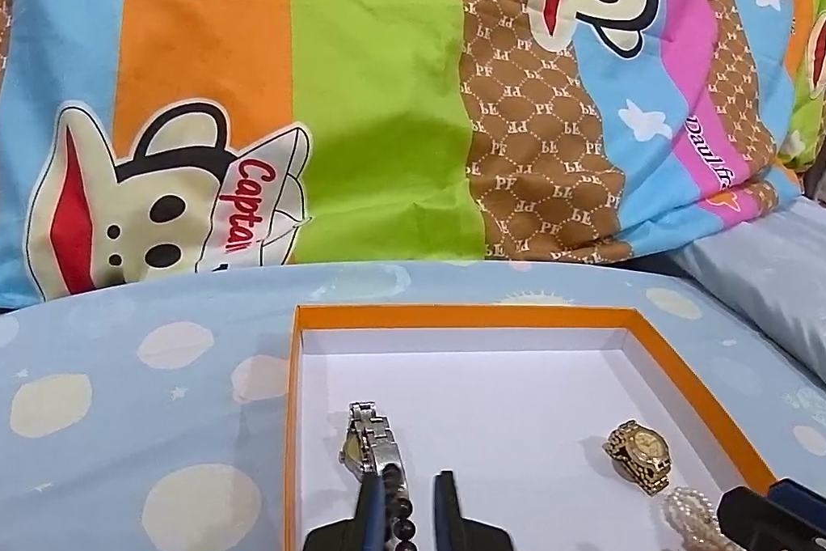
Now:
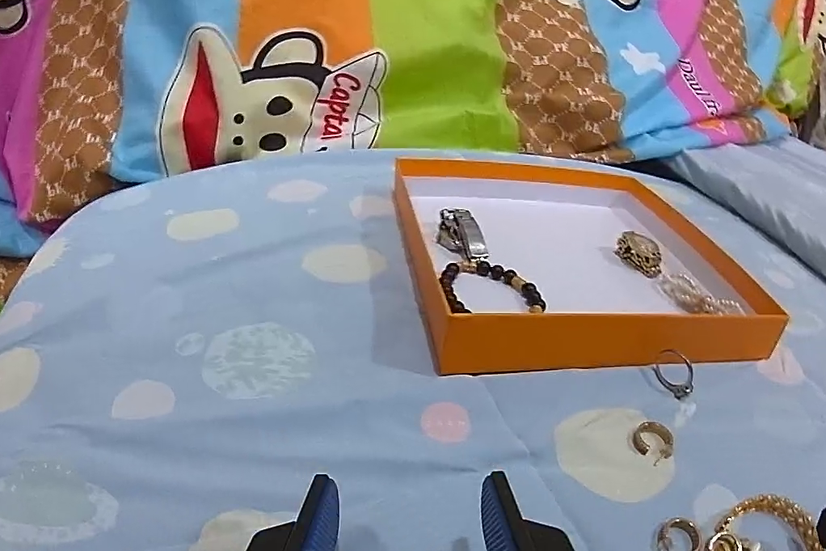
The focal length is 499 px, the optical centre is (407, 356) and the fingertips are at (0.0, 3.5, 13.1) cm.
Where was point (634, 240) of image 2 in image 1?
[635, 439]
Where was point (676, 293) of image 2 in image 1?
[684, 518]
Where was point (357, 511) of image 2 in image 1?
out of view
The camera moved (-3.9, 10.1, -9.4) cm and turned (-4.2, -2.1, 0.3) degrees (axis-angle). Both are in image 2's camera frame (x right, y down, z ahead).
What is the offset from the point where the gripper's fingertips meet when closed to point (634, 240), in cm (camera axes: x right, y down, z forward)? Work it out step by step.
In image 1: (635, 439)
Lens distortion: too large to triangulate
Estimated depth ~ 30.0 cm
Right of the camera ~ 15.1 cm
Down from the camera ~ -7.7 cm
Offset = (right, down, depth) - fingertips = (15.1, -7.7, 30.0) - (0.0, 3.5, 13.1) = (15.1, -11.2, 16.9) cm
Would the fingertips close on that exact spot? no
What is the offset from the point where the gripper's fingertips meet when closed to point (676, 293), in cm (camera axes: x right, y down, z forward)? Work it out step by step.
In image 1: (684, 518)
Lens distortion: too large to triangulate
Estimated depth ~ 28.0 cm
Right of the camera ~ 17.0 cm
Down from the camera ~ -4.0 cm
Offset = (right, down, depth) - fingertips = (17.0, -4.0, 28.0) - (0.0, 3.5, 13.1) = (17.0, -7.5, 14.9) cm
Would the fingertips close on that exact spot? no
